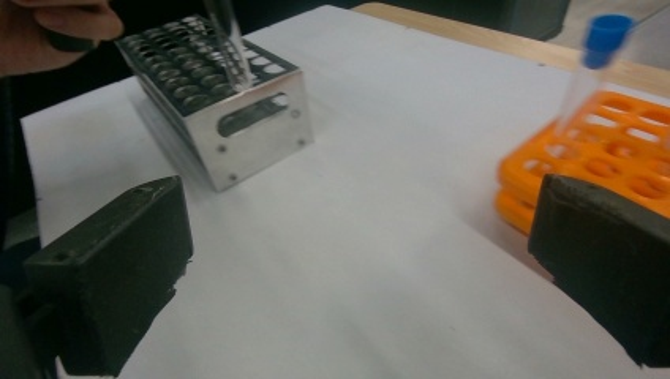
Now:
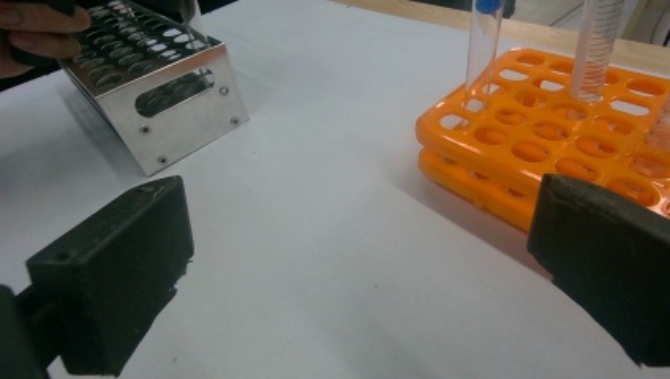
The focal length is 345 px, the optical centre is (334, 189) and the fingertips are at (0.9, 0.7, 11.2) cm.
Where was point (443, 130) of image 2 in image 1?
[523, 173]
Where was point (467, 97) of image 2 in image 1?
[551, 142]
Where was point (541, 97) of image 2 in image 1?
[632, 147]
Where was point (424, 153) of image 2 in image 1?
[501, 195]
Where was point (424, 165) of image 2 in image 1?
[500, 206]
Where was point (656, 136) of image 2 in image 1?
out of view
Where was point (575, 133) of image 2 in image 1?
out of view
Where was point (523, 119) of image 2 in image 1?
[613, 169]
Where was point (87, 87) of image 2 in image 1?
[173, 105]
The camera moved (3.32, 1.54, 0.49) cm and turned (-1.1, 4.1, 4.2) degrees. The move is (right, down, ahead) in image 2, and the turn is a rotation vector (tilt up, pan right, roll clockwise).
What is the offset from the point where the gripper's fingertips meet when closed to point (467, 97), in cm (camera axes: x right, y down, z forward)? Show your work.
Match in image 1: (551, 142)
Lens distortion: small
Corrected for the turn = (551, 142) rotated by (1.1, -4.1, -4.2) degrees = (515, 123)
Disparity in x = 515 − 467 = 48 px
Pixels from centre = 515 − 334 = 181 px
Depth = (focal length × move right − pixels from centre × move ahead) / disparity = (345 × 3.32 − 181 × 0.49) / 48 = (1145.4 − 88.69) / 48 = 1056.71 / 48 = 22.0 cm
Right of the camera = (x − centre x) × depth / focal length = (467 − 334) × 22.0 / 345 = 8.5 cm
Down from the camera = (y − centre y) × depth / focal length = (97 − 189) × 22.0 / 345 = -5.9 cm
Offset = (right, down, depth) − fingertips = (8.5, -5.9, 22.0) − (0.9, 0.7, 11.2) = (7.6, -6.6, 10.8) cm
Is that point where the fingertips would close? no
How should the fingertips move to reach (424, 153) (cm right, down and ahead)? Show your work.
Match in image 1: (501, 195)
Lens distortion: small
Corrected for the turn = (501, 195) rotated by (1.1, -4.1, -4.2) degrees = (471, 177)
Disparity in x = 471 − 424 = 47 px
Pixels from centre = 471 − 334 = 137 px
Depth = (focal length × move right − pixels from centre × move ahead) / disparity = (345 × 3.32 − 137 × 0.49) / 47 = (1145.4 − 67.13) / 47 = 1078.27 / 47 = 22.9 cm
Right of the camera = (x − centre x) × depth / focal length = (424 − 334) × 22.9 / 345 = 6.0 cm
Down from the camera = (y − centre y) × depth / focal length = (153 − 189) × 22.9 / 345 = -2.4 cm
Offset = (right, down, depth) − fingertips = (6.0, -2.4, 22.9) − (0.9, 0.7, 11.2) = (5.1, -3.1, 11.7) cm
Is that point where the fingertips would close? no
